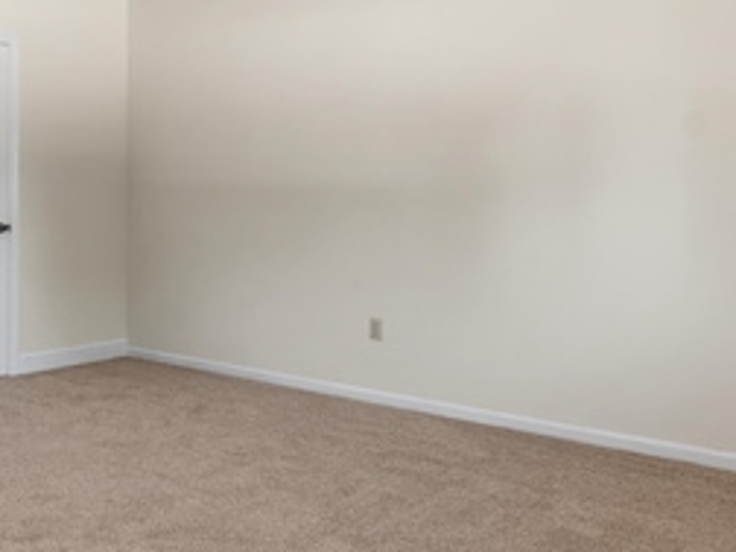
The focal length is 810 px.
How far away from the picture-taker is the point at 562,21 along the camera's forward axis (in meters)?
3.94

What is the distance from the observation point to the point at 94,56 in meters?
5.29

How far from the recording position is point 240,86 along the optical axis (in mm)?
4986

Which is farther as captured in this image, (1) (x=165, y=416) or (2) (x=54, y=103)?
(2) (x=54, y=103)

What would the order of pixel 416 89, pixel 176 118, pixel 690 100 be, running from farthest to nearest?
pixel 176 118
pixel 416 89
pixel 690 100

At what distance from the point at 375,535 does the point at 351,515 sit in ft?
0.59

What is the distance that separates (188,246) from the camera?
5.29 meters

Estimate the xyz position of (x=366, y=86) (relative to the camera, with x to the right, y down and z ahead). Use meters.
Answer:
(-0.04, -1.05, 4.51)

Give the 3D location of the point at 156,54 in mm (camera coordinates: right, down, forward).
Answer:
(-1471, -1538, 5368)

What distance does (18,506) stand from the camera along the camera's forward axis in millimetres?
2754

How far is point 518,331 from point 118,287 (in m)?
2.84

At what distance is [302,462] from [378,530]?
729 millimetres

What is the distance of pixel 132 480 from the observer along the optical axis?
3117 mm

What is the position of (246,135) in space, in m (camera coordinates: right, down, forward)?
(-0.77, -0.87, 4.97)

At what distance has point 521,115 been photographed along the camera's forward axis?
4.07 meters

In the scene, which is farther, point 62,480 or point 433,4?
point 433,4

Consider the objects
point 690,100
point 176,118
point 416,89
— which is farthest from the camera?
point 176,118

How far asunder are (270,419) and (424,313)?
0.97 metres

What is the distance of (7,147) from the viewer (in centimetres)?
475

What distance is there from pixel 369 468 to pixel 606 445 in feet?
3.71

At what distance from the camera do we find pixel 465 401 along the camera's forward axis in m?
4.33

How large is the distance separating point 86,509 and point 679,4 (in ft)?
10.2

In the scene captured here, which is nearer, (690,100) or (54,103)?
(690,100)
